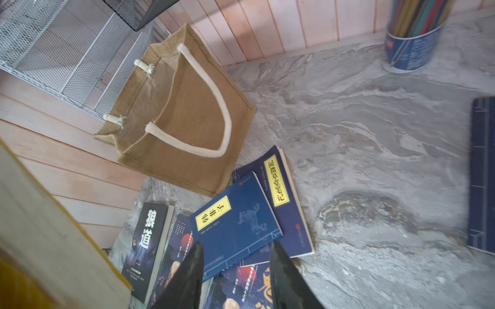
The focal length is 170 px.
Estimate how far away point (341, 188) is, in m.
0.289
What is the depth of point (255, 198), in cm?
34.2
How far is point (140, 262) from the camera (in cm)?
46.9
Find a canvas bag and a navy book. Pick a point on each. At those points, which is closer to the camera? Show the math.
Canvas bag: pixel (172, 104), depth ≈ 26.4 cm
Navy book: pixel (270, 168), depth ≈ 35.9 cm
Comparison: 26.4 < 35.9
Closer: canvas bag
